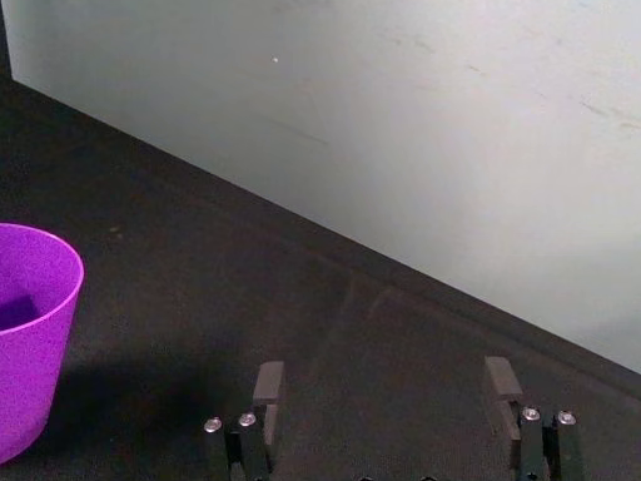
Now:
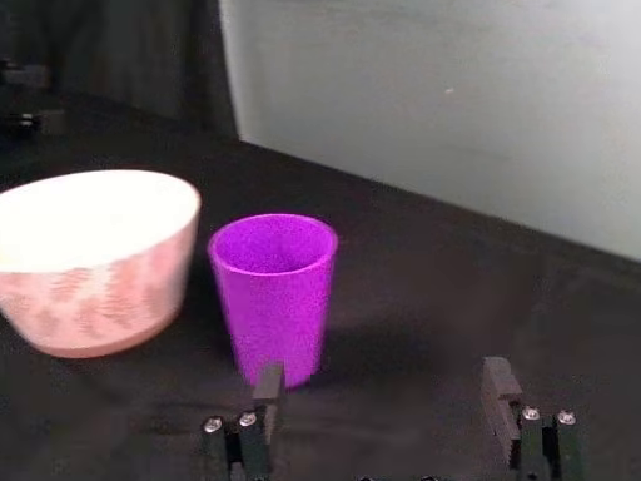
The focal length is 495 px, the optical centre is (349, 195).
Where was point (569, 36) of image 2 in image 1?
[401, 32]
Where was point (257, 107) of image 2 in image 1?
[37, 27]
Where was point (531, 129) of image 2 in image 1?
[352, 118]
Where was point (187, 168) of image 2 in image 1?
out of view
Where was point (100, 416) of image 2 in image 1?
out of view
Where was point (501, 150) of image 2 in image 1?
[319, 134]
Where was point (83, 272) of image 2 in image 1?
out of view
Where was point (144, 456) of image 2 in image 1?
out of view
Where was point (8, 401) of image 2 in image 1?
out of view
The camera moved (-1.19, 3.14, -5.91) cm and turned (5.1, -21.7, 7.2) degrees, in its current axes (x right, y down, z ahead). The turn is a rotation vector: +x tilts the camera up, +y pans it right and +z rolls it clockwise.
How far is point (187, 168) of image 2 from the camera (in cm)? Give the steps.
In image 1: out of view, so can't triangulate
Estimated depth ≈ 56.8 cm
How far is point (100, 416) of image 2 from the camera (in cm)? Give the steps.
In image 1: out of view, so can't triangulate
Estimated depth ≈ 26.0 cm
